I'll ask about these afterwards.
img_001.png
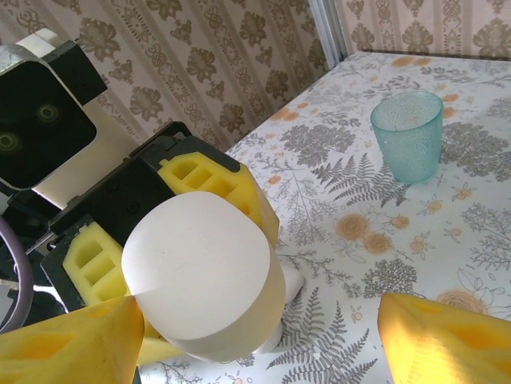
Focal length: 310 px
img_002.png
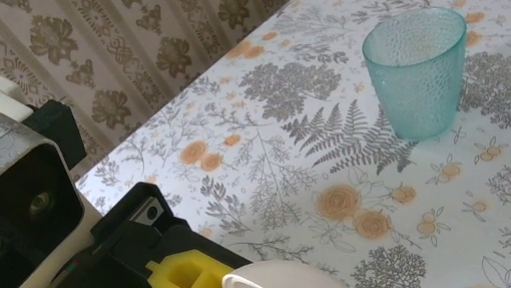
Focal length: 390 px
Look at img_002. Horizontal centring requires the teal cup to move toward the left.
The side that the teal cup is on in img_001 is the right.
